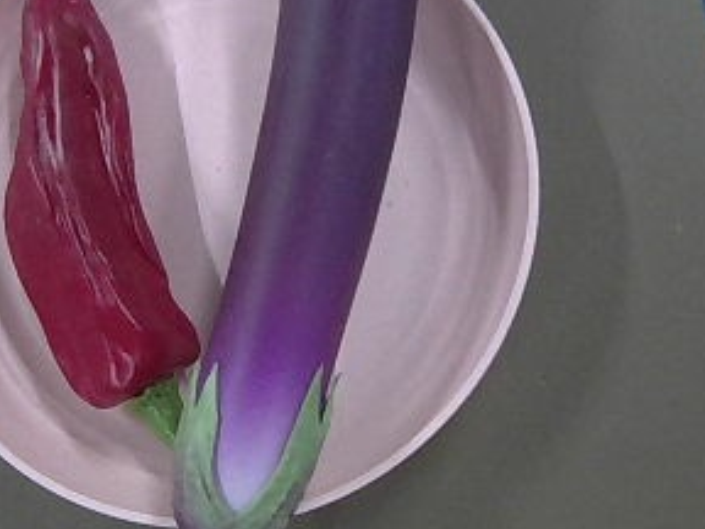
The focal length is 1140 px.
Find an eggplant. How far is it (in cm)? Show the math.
Location: (317, 126)
Endpoints: (250, 181), (379, 206)
Apparent span = √((379 - 250)² + (206 - 181)²) = 131 px
True span ≈ 3.7 cm
Depth = focal length · true span / apparent span = 1140 · 3.7 / 131 = 32.2 cm
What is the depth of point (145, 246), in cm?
34.7
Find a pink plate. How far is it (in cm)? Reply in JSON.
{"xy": [466, 233], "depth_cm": 35.4}
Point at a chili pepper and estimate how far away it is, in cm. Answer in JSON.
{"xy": [84, 233], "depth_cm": 33.5}
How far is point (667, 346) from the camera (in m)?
0.347
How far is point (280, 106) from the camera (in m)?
0.318
